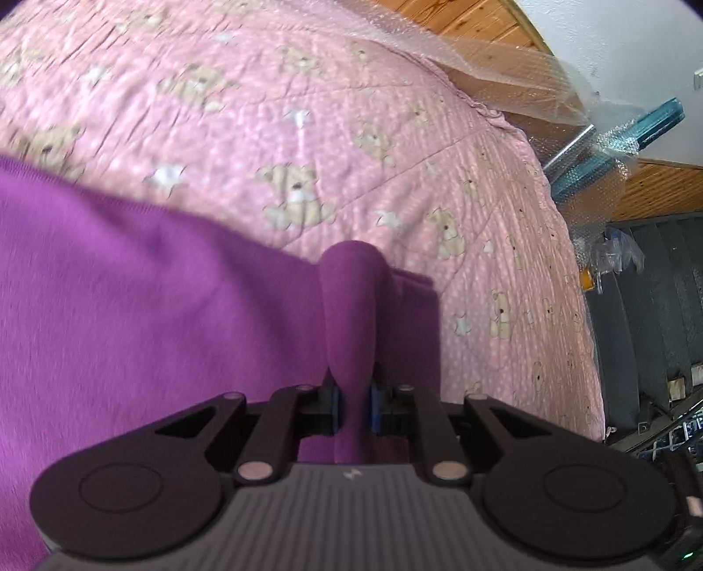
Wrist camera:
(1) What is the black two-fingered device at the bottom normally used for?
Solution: Grasping and picking up objects
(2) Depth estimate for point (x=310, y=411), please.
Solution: Approximately 0.096 metres.
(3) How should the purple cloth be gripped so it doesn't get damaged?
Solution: Gently, without yanking or stretching it
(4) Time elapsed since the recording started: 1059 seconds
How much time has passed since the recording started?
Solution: 1059 seconds have passed since the recording started.
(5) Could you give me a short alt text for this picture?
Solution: A two-fingered black gripper pinches a fold of purple fabric over a pink quilted cover with a teddy bear pattern.
